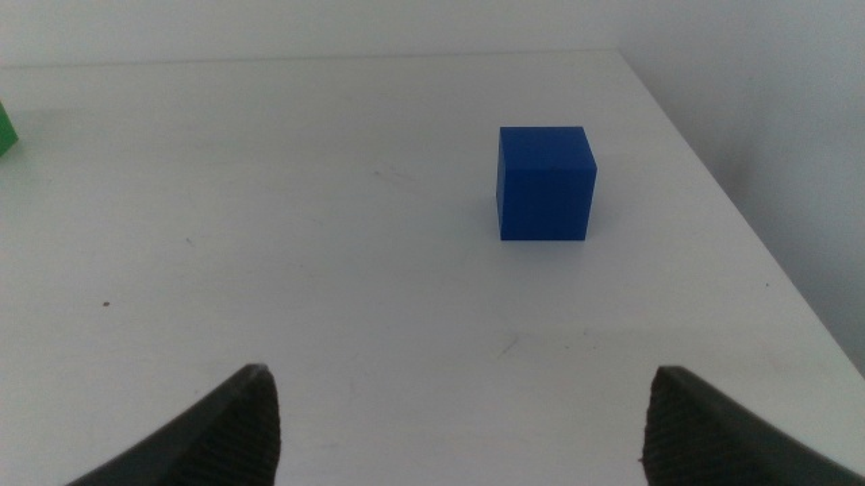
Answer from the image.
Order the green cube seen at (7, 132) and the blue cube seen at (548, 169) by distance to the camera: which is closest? blue cube
